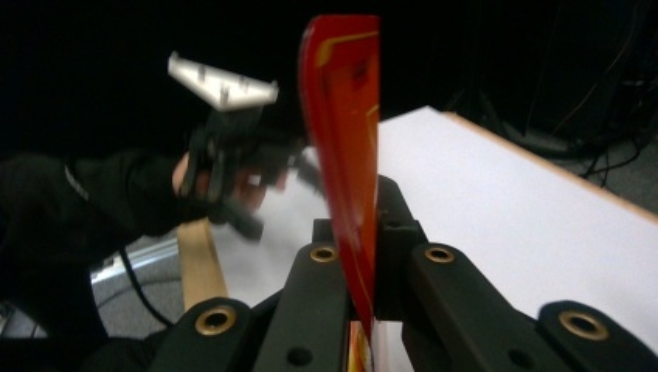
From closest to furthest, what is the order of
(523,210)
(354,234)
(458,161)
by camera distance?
(354,234) → (523,210) → (458,161)

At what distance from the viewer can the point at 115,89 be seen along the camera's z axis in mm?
984

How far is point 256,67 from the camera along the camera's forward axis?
3.720 feet

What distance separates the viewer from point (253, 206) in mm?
373

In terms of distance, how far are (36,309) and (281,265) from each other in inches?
13.28

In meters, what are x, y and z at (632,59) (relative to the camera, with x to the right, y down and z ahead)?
(1.135, -0.471, 1.253)

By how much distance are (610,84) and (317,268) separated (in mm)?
1678

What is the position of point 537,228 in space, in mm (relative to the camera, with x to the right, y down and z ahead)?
(267, 55, 427)

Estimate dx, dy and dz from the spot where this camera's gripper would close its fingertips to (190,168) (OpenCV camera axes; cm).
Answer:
(-13.0, -2.2, 18.3)

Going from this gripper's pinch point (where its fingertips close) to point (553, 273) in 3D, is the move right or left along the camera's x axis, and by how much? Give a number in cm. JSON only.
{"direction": "right", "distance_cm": 24.1}

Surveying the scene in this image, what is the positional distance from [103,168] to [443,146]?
1.681 ft

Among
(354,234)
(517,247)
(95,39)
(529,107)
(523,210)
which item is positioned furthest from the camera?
(529,107)

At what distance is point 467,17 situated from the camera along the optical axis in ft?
4.644

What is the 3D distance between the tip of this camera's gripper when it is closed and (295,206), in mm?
412

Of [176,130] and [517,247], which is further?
[176,130]

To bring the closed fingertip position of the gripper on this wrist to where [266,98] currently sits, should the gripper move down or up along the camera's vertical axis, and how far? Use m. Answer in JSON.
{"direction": "up", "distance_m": 0.081}

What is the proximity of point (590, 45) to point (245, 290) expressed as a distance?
148.3cm

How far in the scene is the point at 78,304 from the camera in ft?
1.591

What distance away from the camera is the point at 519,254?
0.398 meters

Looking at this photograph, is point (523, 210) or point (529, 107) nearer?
point (523, 210)

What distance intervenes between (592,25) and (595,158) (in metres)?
0.604

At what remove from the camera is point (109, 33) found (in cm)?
91.8

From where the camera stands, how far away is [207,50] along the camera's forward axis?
3.422 feet

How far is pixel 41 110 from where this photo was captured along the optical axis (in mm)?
938

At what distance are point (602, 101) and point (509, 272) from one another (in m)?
1.377

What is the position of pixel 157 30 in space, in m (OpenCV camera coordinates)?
(-0.490, -0.446, 0.962)

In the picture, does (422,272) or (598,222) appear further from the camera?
(598,222)
